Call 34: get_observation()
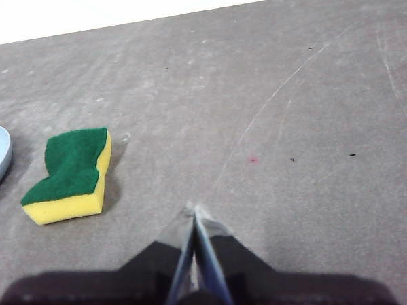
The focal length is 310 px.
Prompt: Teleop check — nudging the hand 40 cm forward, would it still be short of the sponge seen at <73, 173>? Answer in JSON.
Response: {"estimate": false}

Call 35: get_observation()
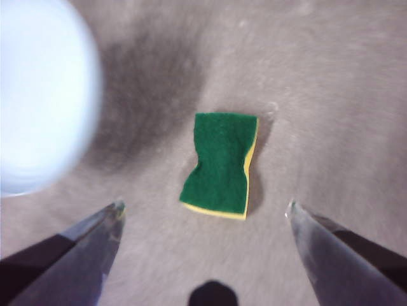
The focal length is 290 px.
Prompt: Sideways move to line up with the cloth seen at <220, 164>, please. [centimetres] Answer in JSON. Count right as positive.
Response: {"right_cm": 1.2}

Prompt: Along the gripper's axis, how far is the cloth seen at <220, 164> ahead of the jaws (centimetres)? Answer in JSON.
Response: {"estimate_cm": 15.4}

